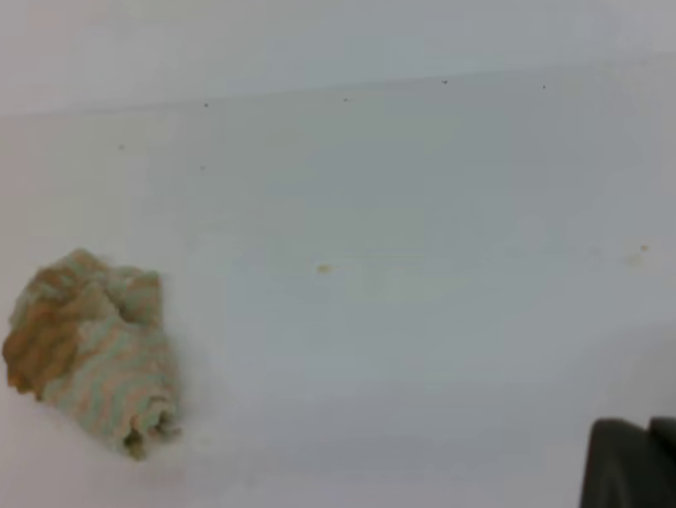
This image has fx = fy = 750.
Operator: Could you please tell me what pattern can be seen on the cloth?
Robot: The cloth has a wavy striped pattern in pale green and peachy orange.
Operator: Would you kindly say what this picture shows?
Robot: The picture shows a crumpled cloth with a brown patch lying on a pale, lightly marked surface.
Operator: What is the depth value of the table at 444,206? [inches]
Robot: 12.4in
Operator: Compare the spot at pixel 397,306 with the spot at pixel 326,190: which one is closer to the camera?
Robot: The spot at pixel 397,306
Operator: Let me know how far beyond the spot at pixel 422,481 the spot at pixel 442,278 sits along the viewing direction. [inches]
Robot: 2.5in
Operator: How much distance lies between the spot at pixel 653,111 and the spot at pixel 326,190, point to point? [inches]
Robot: 6.2in
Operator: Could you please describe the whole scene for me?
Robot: A crumpled, striped cloth with a brown area sits on the left of a plain whitish surface. The surface is otherwise mostly empty, with a few small dark specks and yellowish-brown spots. Part of a dark gripper is visible in the bottom right corner.
